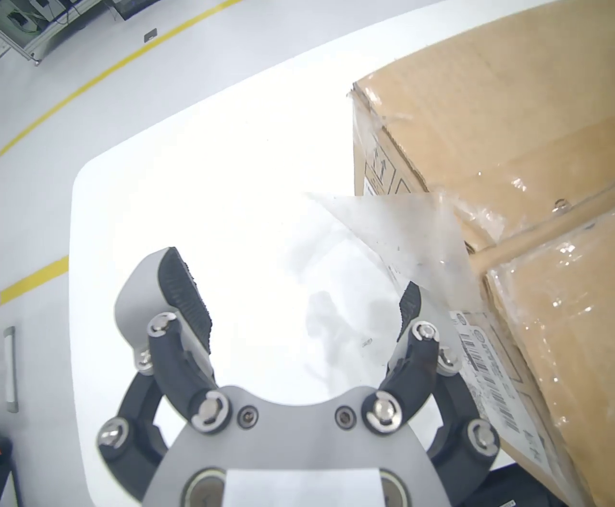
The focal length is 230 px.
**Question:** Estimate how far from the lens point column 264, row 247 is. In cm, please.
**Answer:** 29.9cm

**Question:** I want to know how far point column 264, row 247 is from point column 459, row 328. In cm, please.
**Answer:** 22.5cm

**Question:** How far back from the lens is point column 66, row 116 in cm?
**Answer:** 150.9cm

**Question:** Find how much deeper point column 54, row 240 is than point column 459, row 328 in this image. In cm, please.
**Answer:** 112.5cm

